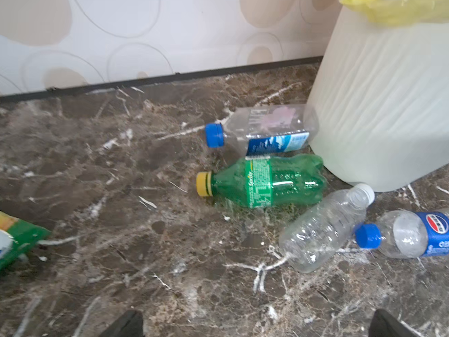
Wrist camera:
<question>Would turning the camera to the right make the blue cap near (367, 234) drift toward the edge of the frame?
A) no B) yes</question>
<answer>A</answer>
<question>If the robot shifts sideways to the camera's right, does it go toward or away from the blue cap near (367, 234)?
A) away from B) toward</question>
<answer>B</answer>
